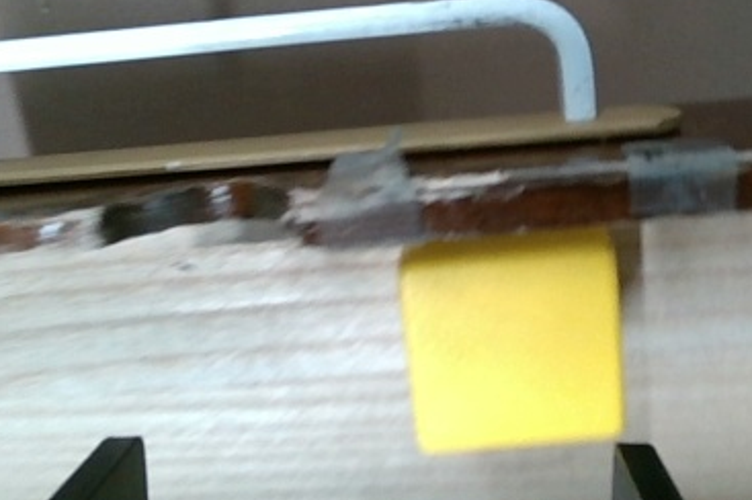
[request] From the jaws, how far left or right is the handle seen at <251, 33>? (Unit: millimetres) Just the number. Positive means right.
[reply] -32
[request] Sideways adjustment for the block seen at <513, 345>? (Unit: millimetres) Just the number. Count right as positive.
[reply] 28
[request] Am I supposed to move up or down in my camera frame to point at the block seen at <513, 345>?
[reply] up
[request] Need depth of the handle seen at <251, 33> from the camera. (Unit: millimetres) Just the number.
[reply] 180
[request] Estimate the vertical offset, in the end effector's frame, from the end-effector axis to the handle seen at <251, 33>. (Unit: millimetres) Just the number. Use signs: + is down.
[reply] -89
